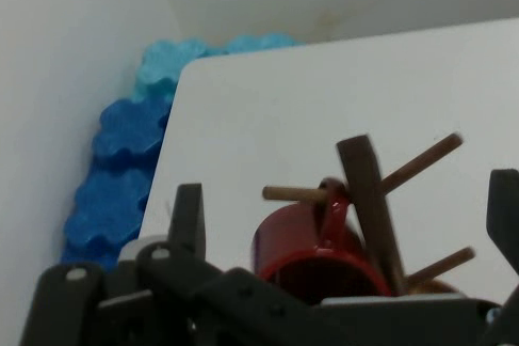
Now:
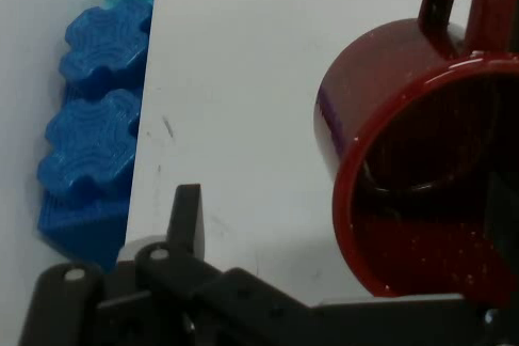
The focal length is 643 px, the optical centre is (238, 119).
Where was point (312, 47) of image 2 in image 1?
[283, 166]
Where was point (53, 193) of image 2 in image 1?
[74, 245]
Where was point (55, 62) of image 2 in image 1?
[89, 138]
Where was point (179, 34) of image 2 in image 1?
[187, 137]
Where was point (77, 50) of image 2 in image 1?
[107, 132]
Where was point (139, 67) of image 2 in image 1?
[153, 155]
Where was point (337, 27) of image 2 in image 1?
[303, 154]
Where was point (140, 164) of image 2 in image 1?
[142, 235]
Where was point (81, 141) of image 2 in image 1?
[101, 207]
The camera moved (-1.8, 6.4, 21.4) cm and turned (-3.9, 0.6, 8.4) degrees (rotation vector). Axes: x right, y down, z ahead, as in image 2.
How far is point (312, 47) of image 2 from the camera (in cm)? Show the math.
Same point in image 1: (283, 166)
Lens distortion: small
With the camera's turn undone = (283, 166) rotated by (3.9, -0.6, -8.4) degrees = (279, 116)
Parallax in y = 116 − 47 = 69 px
Pixels from centre = 116 − 119 = -3 px
Depth = (focal length × move down − pixels from centre × move ahead) / parallax = (643 × 6.4 − (-3) × 21.4) / 69 = (4115.2 − (-64.2)) / 69 = 4179.4 / 69 = 60.6 cm
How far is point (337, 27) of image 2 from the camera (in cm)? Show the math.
Same point in image 1: (303, 154)
Lens distortion: small
With the camera's turn undone = (303, 154) rotated by (3.9, -0.6, -8.4) degrees = (297, 101)
Parallax in y = 101 − 27 = 74 px
Pixels from centre = 101 − 119 = -18 px
Depth = (focal length × move down − pixels from centre × move ahead) / parallax = (643 × 6.4 − (-18) × 21.4) / 74 = (4115.2 − (-385.2)) / 74 = 4500.4 / 74 = 60.8 cm
